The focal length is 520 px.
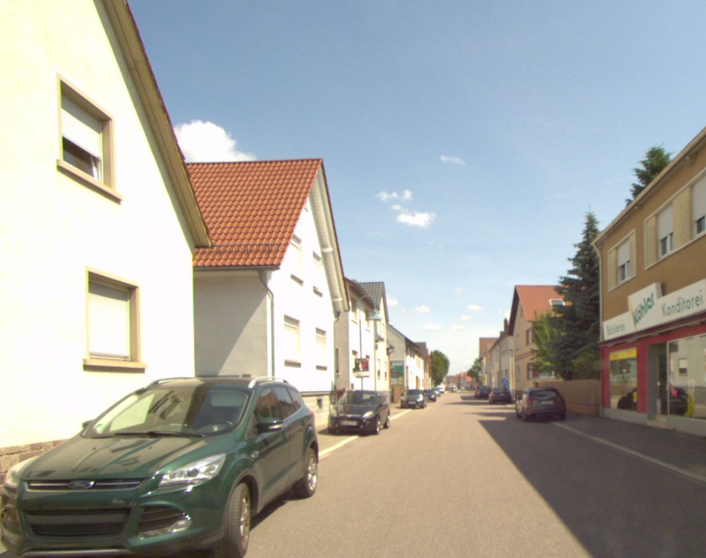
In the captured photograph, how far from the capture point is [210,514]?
4.27 meters

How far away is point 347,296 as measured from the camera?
23.6 metres

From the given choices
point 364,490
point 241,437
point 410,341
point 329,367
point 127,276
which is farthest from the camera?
point 410,341

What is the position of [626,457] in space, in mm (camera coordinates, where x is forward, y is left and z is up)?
(10134, -6063, -3869)

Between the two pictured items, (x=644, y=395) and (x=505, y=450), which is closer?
(x=505, y=450)

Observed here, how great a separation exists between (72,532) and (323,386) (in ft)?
56.4

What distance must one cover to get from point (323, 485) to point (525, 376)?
37.0 meters

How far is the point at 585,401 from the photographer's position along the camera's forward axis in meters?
22.7

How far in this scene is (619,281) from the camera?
19.0m

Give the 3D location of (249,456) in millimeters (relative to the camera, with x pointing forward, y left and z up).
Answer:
(5241, 1009, -1767)

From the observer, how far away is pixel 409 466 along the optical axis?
33.7ft

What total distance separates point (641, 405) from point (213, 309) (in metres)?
13.9

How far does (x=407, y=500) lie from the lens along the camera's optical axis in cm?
710

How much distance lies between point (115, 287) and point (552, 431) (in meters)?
13.7

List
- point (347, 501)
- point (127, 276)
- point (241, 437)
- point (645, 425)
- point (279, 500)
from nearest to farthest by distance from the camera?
1. point (241, 437)
2. point (279, 500)
3. point (347, 501)
4. point (127, 276)
5. point (645, 425)

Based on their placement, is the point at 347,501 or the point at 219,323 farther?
the point at 219,323

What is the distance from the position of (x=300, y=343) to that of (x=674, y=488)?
44.8ft

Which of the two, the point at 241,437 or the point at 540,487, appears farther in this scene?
the point at 540,487

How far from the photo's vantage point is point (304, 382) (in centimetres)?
1865

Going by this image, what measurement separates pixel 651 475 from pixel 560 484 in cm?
196

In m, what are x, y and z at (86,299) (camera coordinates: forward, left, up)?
(9.35, 4.05, -0.45)

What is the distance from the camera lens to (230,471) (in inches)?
186

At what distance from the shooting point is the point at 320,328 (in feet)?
69.3
